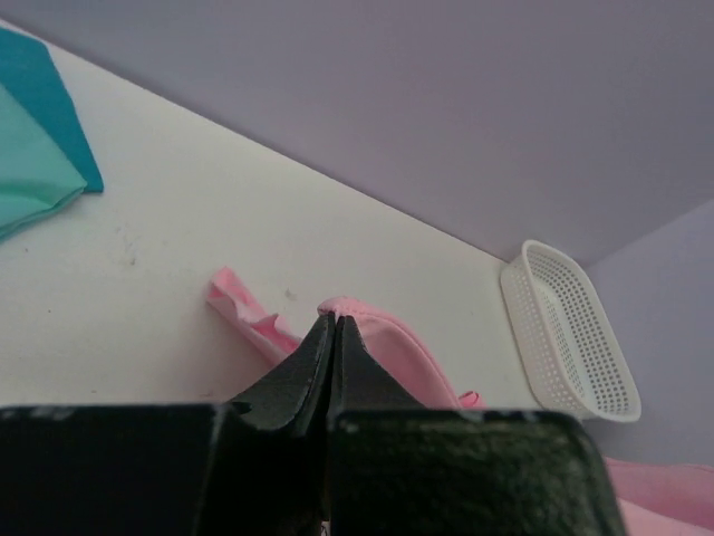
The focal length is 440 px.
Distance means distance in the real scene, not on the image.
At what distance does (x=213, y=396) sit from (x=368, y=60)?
1.517ft

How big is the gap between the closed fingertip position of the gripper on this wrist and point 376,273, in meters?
0.552

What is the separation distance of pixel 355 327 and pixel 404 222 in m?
0.698

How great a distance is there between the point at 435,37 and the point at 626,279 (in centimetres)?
66.0

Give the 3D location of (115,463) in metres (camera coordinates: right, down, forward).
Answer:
(-0.017, 0.013, 0.031)

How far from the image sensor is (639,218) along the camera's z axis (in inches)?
33.22

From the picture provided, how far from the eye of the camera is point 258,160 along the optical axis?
0.674 meters

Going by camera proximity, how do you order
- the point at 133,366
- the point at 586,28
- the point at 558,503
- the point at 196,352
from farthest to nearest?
the point at 586,28 → the point at 196,352 → the point at 133,366 → the point at 558,503

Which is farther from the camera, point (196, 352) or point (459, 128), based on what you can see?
point (459, 128)

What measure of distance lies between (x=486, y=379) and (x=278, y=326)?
0.388 meters

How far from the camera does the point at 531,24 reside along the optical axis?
1.767ft

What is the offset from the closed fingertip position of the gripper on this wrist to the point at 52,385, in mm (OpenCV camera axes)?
(-263, 83, 235)

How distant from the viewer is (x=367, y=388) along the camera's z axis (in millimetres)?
84

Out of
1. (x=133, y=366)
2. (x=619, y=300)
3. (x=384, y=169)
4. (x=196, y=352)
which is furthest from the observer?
(x=619, y=300)

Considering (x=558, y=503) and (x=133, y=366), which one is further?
(x=133, y=366)

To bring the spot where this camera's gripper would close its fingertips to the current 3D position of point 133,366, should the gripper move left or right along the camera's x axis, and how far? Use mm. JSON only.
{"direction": "left", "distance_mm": 213}

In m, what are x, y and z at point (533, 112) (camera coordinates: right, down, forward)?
(0.266, -0.238, 0.646)

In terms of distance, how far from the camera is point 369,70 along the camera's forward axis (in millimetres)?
595

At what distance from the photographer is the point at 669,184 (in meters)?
0.768

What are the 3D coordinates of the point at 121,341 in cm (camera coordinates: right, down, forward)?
(-23.3, 6.8, 43.5)

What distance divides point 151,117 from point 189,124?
52mm

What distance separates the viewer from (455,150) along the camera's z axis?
0.709 m

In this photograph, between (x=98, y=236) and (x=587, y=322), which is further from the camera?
(x=587, y=322)

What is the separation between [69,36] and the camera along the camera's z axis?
56.2 centimetres

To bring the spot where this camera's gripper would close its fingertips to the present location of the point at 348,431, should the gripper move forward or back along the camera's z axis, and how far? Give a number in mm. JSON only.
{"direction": "back", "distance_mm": 117}

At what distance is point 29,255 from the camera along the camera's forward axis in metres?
0.426

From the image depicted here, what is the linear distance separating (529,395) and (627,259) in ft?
1.282
